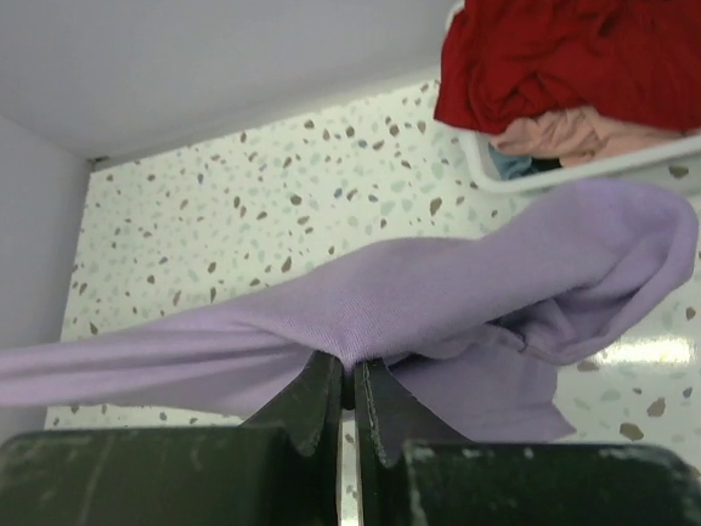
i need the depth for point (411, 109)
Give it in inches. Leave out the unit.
27.0
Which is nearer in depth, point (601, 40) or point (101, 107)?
point (601, 40)
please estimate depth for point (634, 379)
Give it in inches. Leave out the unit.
18.8
